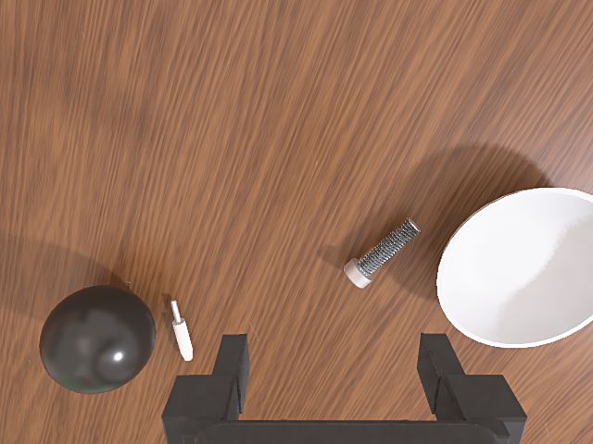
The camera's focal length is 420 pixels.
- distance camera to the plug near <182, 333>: 11.5 inches
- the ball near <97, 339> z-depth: 9.2 inches
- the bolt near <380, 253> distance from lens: 10.1 inches
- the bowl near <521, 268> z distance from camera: 10.5 inches
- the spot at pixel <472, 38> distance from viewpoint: 8.6 inches
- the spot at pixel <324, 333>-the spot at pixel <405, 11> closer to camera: the spot at pixel <405, 11>
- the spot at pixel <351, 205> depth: 10.2 inches
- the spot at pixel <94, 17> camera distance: 8.7 inches
